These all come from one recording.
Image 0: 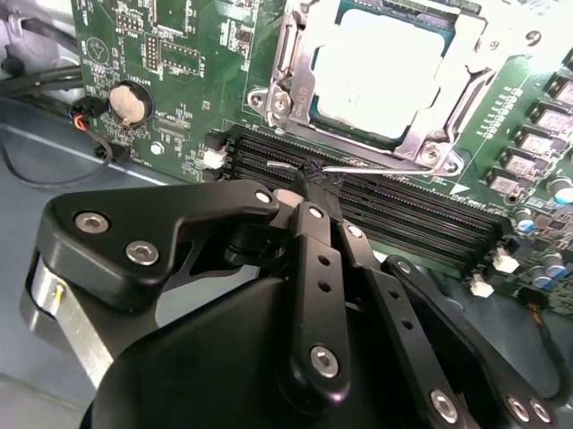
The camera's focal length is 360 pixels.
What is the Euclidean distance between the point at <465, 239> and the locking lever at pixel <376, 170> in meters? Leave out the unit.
0.059

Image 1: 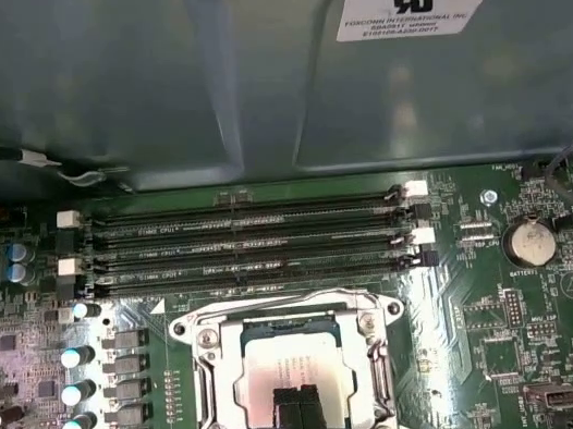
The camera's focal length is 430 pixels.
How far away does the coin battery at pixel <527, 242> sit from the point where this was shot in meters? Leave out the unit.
0.195

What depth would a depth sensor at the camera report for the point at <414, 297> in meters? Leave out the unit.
0.193

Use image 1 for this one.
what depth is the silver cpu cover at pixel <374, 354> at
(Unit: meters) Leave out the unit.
0.182

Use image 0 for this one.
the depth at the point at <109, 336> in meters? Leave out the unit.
0.064

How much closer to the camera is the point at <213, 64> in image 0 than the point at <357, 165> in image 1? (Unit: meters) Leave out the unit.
0.035

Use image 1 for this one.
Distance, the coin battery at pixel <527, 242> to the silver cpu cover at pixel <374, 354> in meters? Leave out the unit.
0.086

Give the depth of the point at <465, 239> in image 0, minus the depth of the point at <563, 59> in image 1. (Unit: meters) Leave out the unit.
0.053

